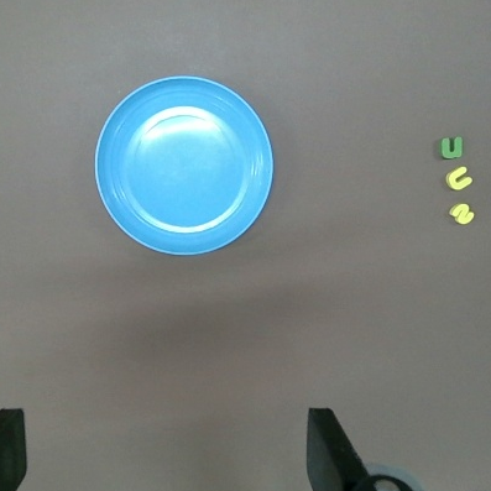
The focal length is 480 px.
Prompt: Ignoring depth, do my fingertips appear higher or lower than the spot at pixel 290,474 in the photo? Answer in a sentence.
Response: The fingertips are higher in the photo.

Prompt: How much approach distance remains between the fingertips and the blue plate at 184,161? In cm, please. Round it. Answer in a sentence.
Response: In the pointing direction, the distance still to close between the jaws and the blue plate at 184,161 is 40 centimetres.

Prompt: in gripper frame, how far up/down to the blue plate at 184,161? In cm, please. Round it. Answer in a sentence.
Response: In the end effector's frame, the vertical correction needed to align with the blue plate at 184,161 is 12 centimetres up.

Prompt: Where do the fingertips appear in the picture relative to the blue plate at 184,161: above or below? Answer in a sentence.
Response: In the picture, the fingertips are below the blue plate at 184,161.

